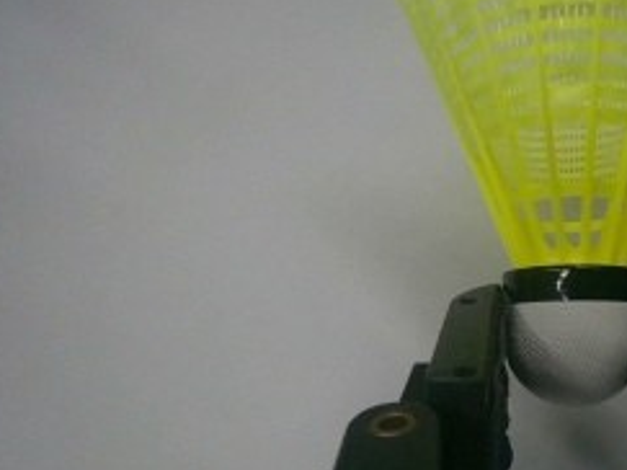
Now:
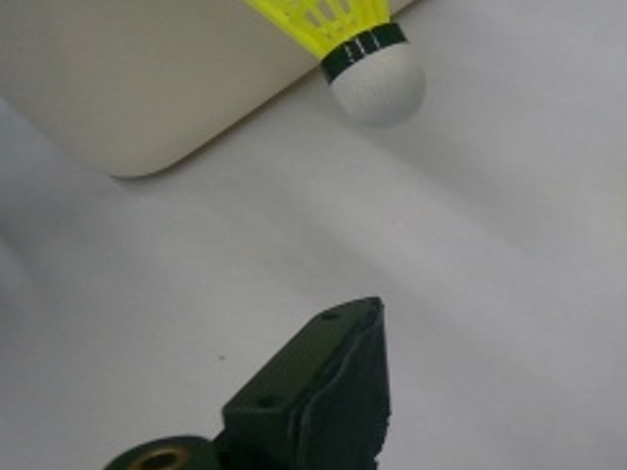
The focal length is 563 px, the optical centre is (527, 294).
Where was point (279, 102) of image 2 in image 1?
out of view
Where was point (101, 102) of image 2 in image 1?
out of view
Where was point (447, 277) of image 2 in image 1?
[247, 76]
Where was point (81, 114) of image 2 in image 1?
out of view
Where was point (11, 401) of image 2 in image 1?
out of view
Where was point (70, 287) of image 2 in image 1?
out of view
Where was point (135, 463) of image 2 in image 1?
on the gripper
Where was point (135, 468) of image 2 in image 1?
on the gripper
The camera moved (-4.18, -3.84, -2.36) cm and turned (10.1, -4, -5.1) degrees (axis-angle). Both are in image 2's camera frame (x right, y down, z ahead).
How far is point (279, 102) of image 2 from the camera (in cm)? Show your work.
Same point in image 1: out of view, so can't triangulate
Estimated depth ≈ 29.7 cm
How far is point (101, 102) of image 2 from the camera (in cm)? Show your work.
Same point in image 1: out of view, so can't triangulate
Estimated depth ≈ 23.4 cm
